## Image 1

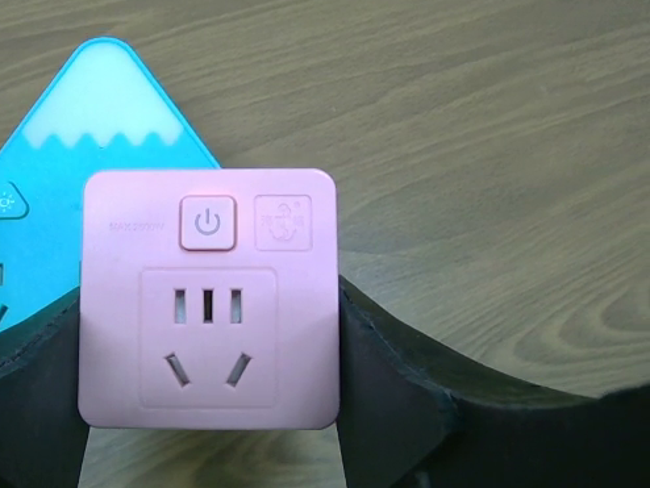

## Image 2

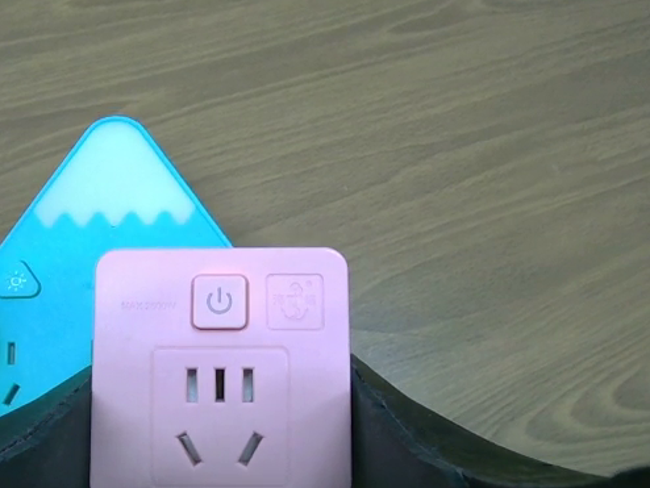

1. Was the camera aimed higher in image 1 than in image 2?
no
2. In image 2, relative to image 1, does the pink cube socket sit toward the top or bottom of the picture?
bottom
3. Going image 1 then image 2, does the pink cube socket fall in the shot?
yes
